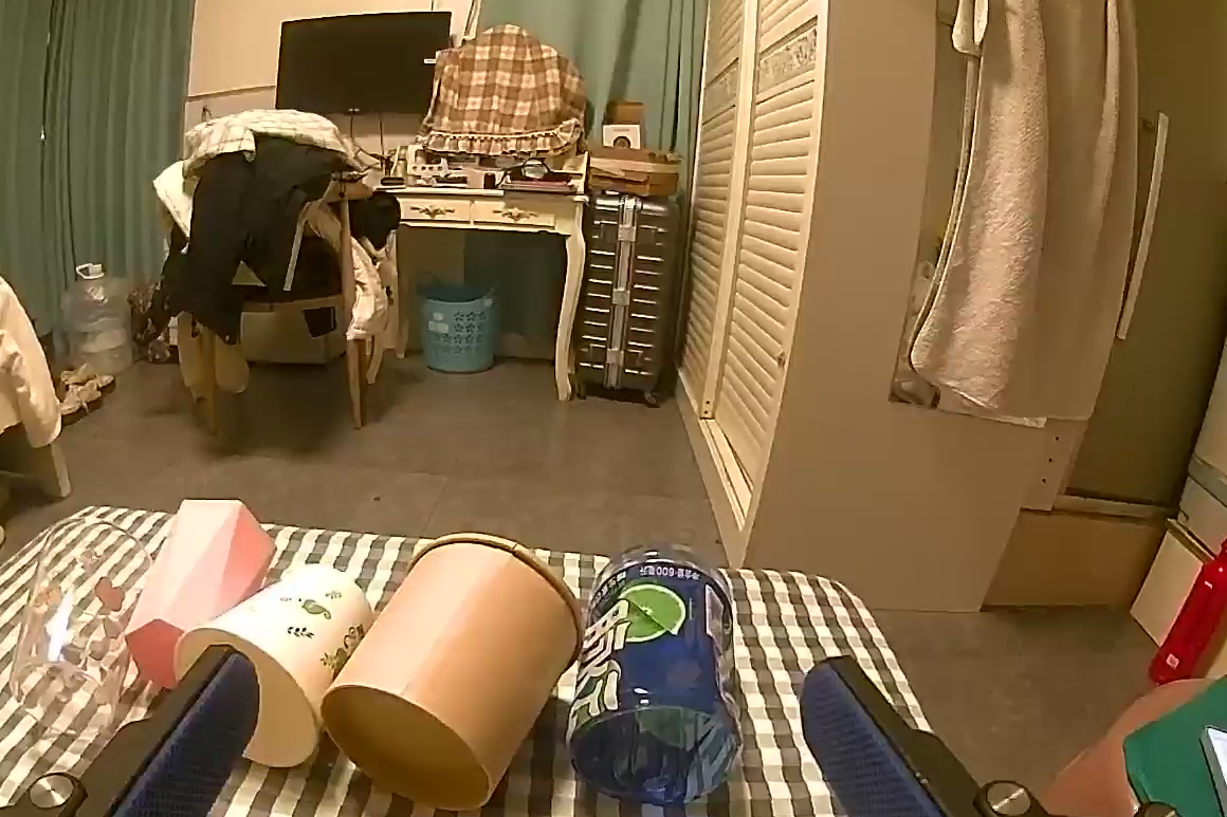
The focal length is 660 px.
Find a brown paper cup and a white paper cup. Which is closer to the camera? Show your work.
Brown paper cup: pixel (454, 670), depth ≈ 21.9 cm
White paper cup: pixel (300, 627), depth ≈ 25.0 cm
Depths: 21.9 < 25.0
Closer: brown paper cup
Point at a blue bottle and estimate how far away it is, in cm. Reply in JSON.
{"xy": [653, 718], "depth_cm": 22.0}
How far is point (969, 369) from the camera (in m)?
0.933
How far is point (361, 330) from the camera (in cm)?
172.4
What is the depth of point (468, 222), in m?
2.029
